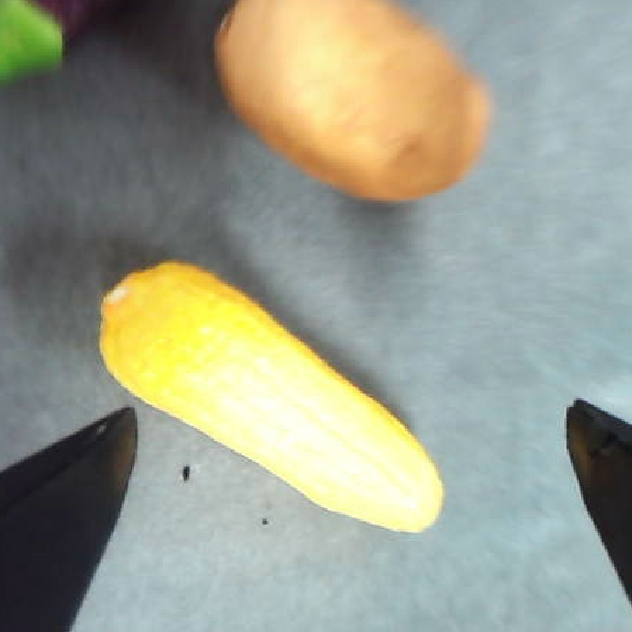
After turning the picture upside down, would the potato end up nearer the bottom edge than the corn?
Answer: yes
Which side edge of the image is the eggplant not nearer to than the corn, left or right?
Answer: right
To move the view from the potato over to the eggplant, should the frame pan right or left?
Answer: left
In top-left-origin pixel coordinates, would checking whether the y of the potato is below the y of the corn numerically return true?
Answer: yes
